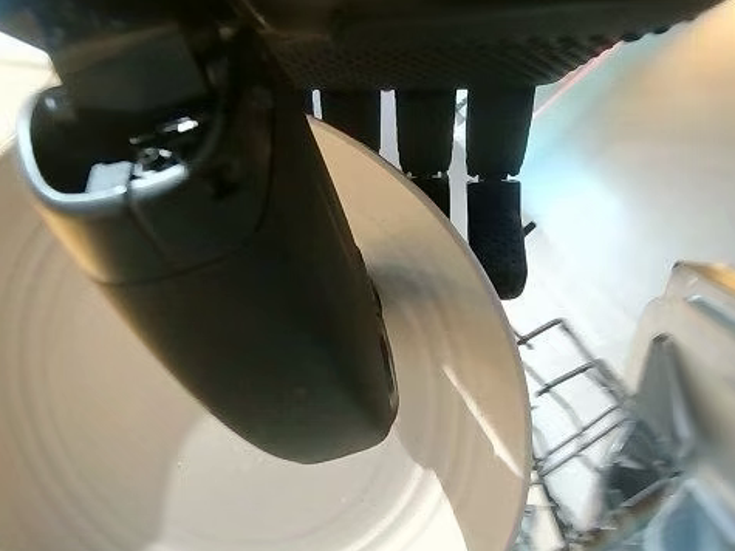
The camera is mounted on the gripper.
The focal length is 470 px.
Q: distance camera the spot at pixel (x=392, y=82)
(in metres) Leave out the unit.
A: 0.083
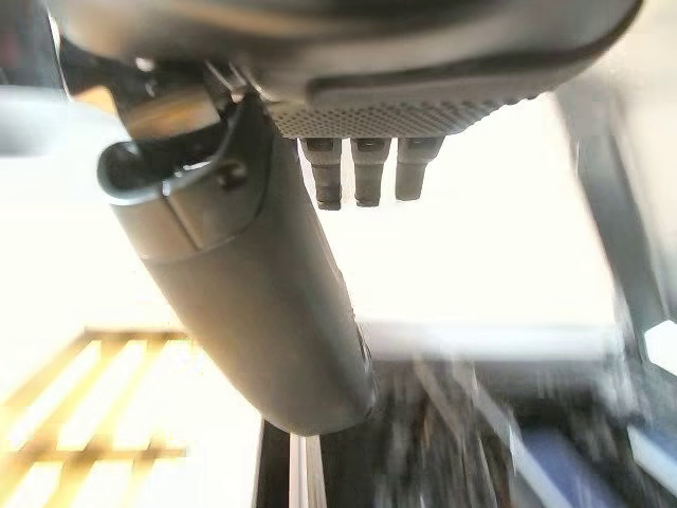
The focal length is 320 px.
Q: distance camera the spot at pixel (x=262, y=364)
(in metres) Leave out the unit.
A: 0.081
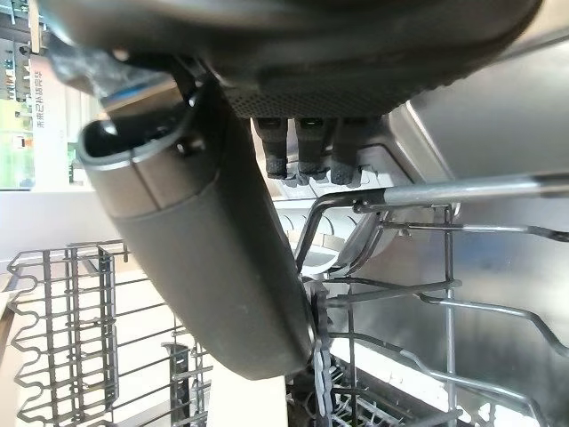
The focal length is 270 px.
Q: distance camera the spot at pixel (x=168, y=67)
(in metres) Leave out the unit.
A: 0.052
